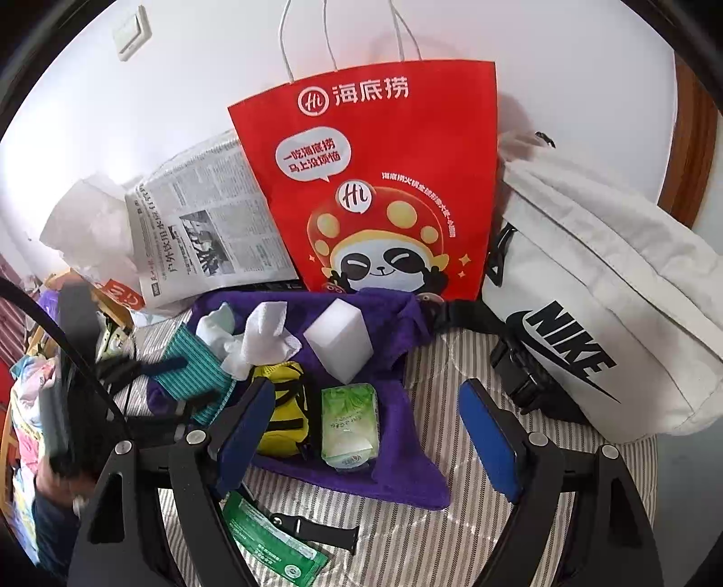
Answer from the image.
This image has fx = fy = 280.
does the green tissue pack at (348, 420) sit closer to the lens than the white bag at (601, 307) does
Answer:
no
dist the crumpled white tissue at (267, 339) to the newspaper at (208, 230) (centimetres)? Number only.
Answer:
16.5
How far is the red paper bag at (374, 180) from where the picture was taken (centimetres)? Number only.
Answer:
22.9
How far is the newspaper at (208, 230) from where the picture was taken (centimetres)? Number only.
Answer:
31.4
Compared to the white sponge block at (339, 342), how much farther from the lens is the crumpled white tissue at (267, 339) (centimetres)? Number only.
Answer:
8.0
Tell me the distance between the camera and the teal cloth at (192, 375). (in centimetres) Number only.
Answer:
28.8
How far back from the lens is the purple towel at (398, 428) (centimetres)? Number only.
Answer:
22.2
Give me the range from the camera to the black strap at (312, 532). (in centimetres) Number only.
Answer:
19.9
